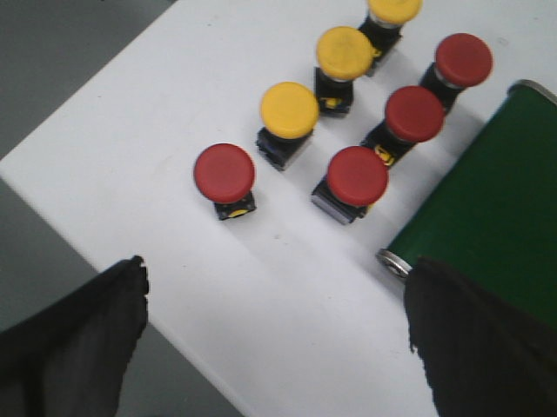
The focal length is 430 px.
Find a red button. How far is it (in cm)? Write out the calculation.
Position in the image: (223, 169)
Edges: (203, 151), (246, 194)
Apparent span = √((246 − 203)² + (194 − 151)²) = 61 px
Real span ≈ 3.8 cm
Distance from the camera = focal length × real span ÷ apparent span = 430 × 3.8 ÷ 61 = 26.8 cm
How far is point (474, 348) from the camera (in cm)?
8.3
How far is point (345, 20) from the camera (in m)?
0.372
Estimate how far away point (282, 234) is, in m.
0.326
